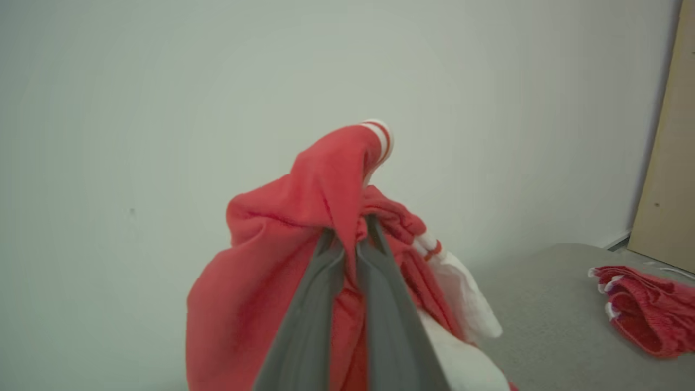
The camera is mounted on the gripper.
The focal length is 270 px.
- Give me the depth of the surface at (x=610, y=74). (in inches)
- ~25.4 inches
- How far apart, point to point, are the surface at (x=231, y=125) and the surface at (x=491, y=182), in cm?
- ~53.4 centimetres
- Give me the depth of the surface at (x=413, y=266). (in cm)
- ~10.9 centimetres
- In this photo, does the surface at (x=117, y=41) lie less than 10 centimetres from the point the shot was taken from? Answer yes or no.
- no
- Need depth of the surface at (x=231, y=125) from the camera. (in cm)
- ~35.7 centimetres
